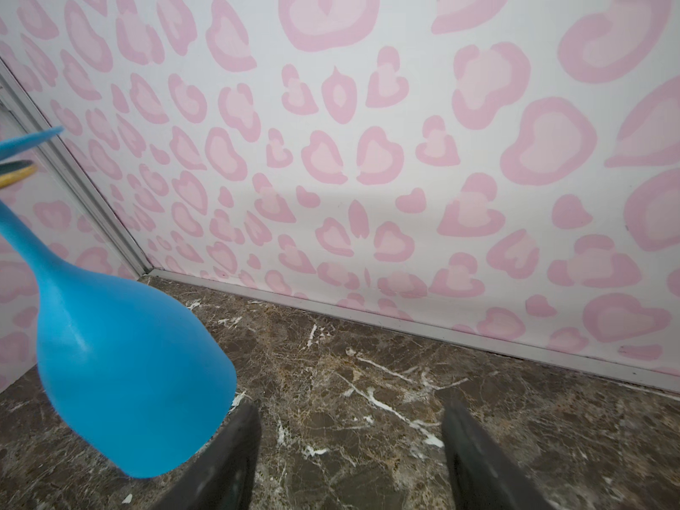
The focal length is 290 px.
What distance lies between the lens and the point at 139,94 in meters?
0.41

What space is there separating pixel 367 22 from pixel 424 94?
3.05 inches

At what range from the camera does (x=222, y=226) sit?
514 millimetres

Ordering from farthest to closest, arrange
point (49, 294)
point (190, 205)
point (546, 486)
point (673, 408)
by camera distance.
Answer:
point (190, 205) → point (673, 408) → point (546, 486) → point (49, 294)

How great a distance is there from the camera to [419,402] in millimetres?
342

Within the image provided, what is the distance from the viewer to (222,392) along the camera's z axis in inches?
7.38

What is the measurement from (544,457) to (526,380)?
7.8 centimetres

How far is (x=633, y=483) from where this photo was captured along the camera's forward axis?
0.815 ft

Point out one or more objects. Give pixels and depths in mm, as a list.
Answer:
- back wall (429, 177): 310 mm

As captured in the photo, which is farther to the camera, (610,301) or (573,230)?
(610,301)

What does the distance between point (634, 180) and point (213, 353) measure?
36.0cm

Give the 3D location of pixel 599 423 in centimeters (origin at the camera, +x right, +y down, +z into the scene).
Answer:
(27.1, 16.5, 28.7)

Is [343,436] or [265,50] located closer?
[265,50]

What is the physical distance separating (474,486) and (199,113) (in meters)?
0.46

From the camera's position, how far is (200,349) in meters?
0.18

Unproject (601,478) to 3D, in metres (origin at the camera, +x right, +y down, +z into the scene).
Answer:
(0.245, 0.196, 0.256)

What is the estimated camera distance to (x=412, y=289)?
16.32 inches

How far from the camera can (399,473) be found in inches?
11.57
